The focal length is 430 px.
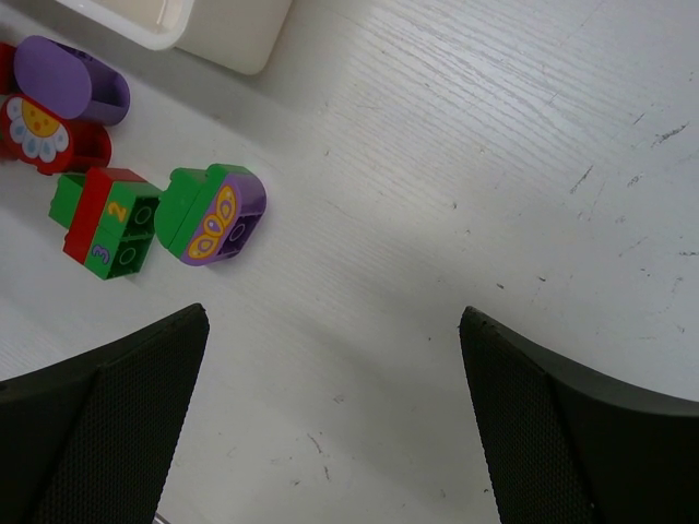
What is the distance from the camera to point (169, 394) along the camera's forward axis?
4.75 inches

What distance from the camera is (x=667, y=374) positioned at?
22.7 cm

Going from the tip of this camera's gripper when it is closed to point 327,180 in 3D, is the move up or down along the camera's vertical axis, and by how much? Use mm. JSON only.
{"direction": "up", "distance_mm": 70}

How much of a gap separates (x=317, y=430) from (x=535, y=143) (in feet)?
0.733

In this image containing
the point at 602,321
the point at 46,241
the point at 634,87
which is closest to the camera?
the point at 634,87

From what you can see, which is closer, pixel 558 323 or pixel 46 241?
pixel 558 323

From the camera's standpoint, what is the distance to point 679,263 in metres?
0.217

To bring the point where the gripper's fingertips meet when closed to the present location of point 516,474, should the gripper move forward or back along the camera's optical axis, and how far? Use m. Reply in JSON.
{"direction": "back", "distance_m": 0.049}

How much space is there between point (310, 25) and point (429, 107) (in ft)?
0.281

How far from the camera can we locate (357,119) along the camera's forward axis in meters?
0.249

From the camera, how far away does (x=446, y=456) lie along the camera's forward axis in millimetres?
268

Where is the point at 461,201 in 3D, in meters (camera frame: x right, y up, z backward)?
(0.063, 0.038, -0.241)

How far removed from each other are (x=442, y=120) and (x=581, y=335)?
5.59 inches

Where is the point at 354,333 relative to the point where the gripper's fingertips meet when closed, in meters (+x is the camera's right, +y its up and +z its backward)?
(0.009, -0.025, -0.122)

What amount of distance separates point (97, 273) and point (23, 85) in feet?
0.420

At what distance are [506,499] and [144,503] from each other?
0.298ft

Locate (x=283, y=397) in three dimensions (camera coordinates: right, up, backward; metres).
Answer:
(-0.046, -0.089, -0.293)

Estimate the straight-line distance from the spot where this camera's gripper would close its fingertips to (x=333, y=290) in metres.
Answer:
0.121

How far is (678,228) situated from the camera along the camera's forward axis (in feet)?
0.705

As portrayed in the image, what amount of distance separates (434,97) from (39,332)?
0.352 metres

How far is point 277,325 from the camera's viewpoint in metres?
0.285

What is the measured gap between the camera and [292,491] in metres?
0.304

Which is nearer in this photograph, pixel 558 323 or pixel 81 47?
pixel 558 323

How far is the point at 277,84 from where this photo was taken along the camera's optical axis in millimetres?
258

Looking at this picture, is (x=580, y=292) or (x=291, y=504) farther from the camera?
(x=291, y=504)

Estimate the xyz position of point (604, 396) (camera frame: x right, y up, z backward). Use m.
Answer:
(0.045, -0.023, -0.075)

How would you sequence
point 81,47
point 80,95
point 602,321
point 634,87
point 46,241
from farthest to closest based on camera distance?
1. point 46,241
2. point 81,47
3. point 80,95
4. point 602,321
5. point 634,87
